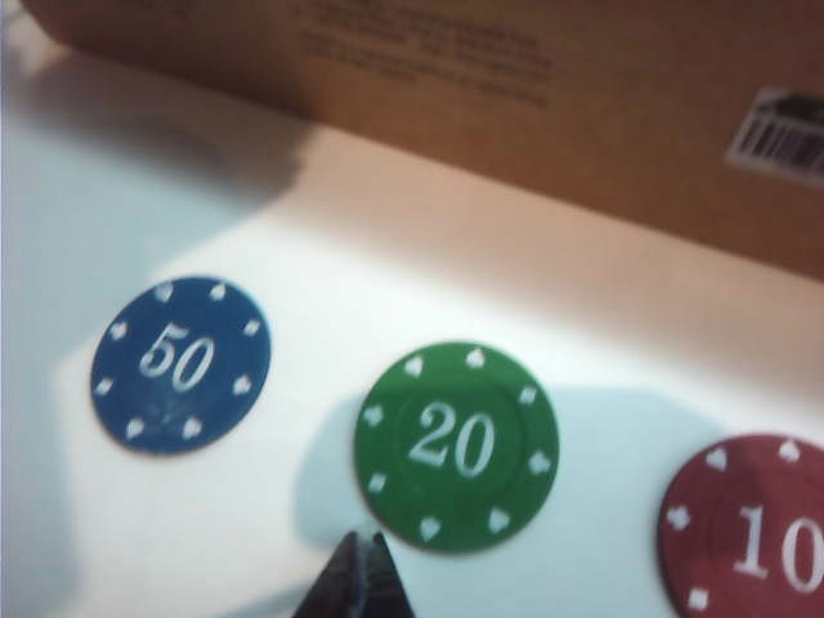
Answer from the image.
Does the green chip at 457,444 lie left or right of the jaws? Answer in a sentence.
Relative to the end effector, the green chip at 457,444 falls on the right.
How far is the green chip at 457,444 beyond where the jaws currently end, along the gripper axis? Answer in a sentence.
The approach depth from the fingertips to the green chip at 457,444 is about 1.8 centimeters.
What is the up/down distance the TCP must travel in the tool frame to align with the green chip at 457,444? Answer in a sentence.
The gripper-frame vertical offset from the gripper line to the green chip at 457,444 comes out to 0.2 centimeters up.
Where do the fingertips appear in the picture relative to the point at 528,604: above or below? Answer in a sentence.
The fingertips appear above the point at 528,604 in the picture.
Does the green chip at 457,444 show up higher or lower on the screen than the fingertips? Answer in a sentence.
In the photo, the green chip at 457,444 appears higher than the fingertips.
